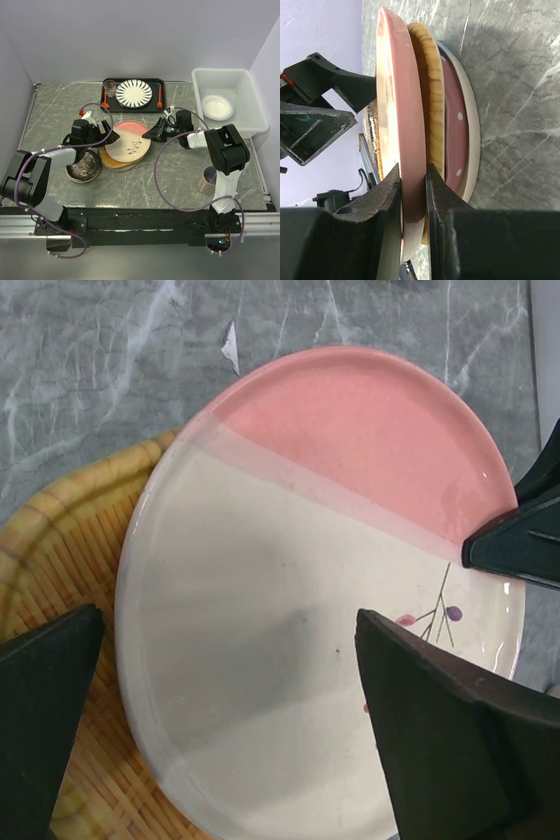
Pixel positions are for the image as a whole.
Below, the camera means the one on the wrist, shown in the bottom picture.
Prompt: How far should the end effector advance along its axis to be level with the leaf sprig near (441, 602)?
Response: The leaf sprig near (441, 602) is 5.1 centimetres ahead.

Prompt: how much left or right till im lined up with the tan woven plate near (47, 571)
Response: That's 5.3 centimetres left.

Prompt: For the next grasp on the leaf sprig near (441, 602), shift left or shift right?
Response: The leaf sprig near (441, 602)? right.

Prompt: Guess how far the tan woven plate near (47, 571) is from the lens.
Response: About 13.7 centimetres from the camera.

